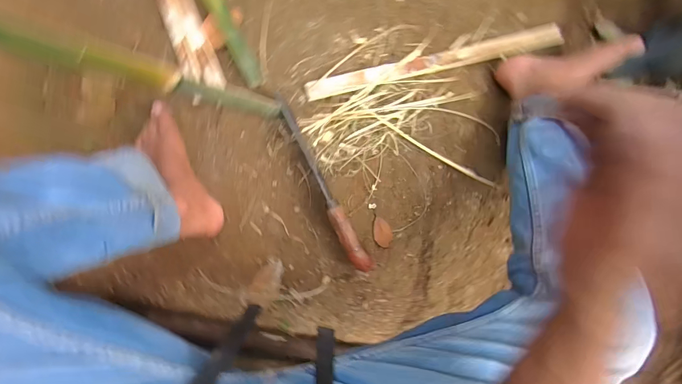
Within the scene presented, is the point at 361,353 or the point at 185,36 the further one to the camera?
the point at 185,36

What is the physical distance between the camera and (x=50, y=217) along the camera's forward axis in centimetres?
35.0

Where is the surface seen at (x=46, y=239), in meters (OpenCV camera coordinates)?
(-0.286, 0.046, 0.340)

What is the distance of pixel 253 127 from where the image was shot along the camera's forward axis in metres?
0.63

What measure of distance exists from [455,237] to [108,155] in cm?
56.7

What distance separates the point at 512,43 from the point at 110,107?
2.436 ft

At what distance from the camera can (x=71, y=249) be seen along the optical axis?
369 mm

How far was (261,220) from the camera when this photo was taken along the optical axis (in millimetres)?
630

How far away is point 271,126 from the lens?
0.63 meters

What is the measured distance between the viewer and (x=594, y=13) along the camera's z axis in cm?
77.3

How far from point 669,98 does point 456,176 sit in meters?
0.53

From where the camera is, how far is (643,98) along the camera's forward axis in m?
0.79

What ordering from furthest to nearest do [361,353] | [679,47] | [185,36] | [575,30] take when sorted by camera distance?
[575,30]
[679,47]
[185,36]
[361,353]

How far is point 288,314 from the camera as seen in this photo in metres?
0.63

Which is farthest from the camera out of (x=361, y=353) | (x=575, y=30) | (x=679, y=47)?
(x=575, y=30)

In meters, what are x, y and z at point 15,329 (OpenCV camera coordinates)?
(-0.253, 0.107, 0.272)

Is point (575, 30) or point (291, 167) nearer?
point (291, 167)

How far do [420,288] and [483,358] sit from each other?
0.840ft

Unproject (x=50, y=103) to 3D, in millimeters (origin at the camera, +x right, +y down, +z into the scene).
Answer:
(-507, -154, 609)

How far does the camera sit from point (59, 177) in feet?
1.27

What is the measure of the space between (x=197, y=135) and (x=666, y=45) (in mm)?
944

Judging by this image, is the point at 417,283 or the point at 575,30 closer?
the point at 417,283

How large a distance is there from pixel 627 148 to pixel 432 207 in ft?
1.78
